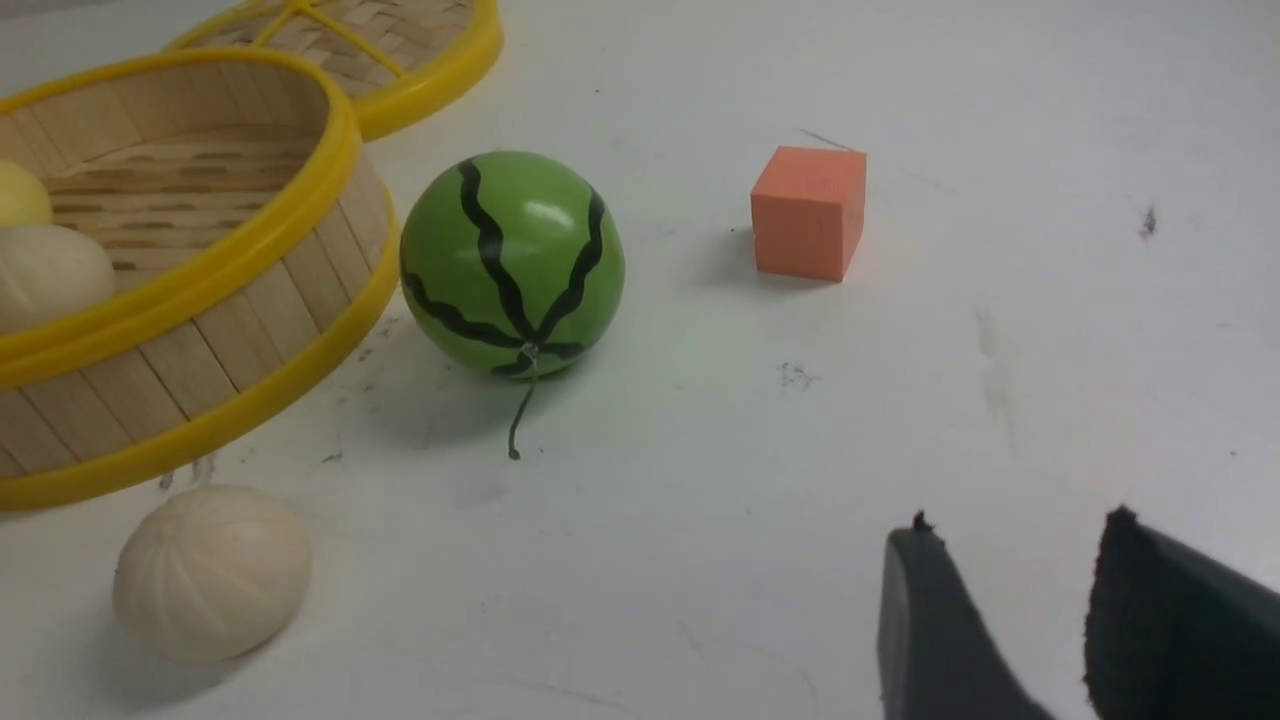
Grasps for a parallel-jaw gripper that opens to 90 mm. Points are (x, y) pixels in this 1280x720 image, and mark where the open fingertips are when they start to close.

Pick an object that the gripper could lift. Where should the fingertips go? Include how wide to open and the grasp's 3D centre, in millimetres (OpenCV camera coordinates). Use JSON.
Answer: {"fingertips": [[386, 306], [626, 213]], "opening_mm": 87, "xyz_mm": [-51, -40, 308]}

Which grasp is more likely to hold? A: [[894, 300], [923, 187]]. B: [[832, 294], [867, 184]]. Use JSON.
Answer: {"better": "B", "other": "misses"}

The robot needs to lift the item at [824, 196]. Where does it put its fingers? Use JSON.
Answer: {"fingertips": [[742, 224], [888, 240]]}

